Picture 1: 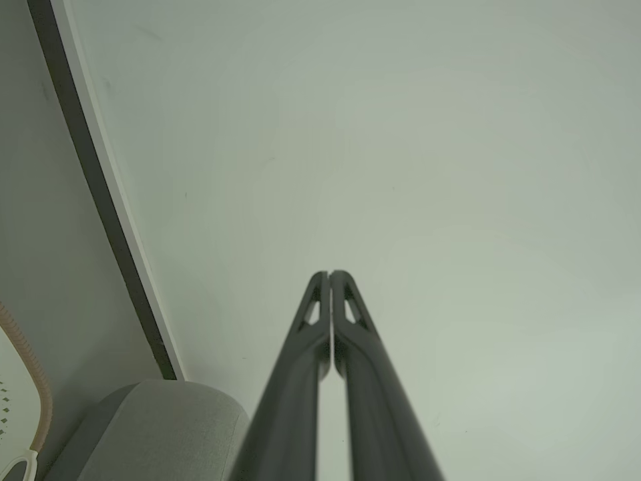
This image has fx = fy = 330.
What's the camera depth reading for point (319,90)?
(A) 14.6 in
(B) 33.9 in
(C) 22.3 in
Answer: (C)
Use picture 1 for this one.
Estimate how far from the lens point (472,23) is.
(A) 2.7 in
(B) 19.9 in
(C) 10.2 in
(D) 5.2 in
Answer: (B)
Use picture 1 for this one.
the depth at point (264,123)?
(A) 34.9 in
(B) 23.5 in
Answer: (B)
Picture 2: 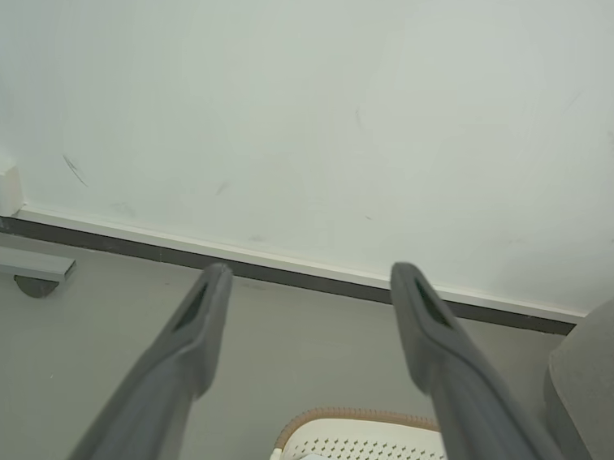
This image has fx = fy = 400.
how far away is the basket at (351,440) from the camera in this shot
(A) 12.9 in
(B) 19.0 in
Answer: (B)
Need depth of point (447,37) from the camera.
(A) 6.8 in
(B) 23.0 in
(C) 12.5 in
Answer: (B)
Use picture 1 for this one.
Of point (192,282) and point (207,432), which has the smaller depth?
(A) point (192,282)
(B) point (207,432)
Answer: (B)
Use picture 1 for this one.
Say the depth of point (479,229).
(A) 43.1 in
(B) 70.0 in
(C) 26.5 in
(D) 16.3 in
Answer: (C)
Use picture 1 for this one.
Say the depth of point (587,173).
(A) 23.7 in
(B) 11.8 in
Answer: (A)
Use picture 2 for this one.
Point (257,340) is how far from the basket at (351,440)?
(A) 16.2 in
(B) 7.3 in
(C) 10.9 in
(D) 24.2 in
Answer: (C)
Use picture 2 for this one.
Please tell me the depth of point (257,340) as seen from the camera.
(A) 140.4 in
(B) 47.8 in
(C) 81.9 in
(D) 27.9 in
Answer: (D)
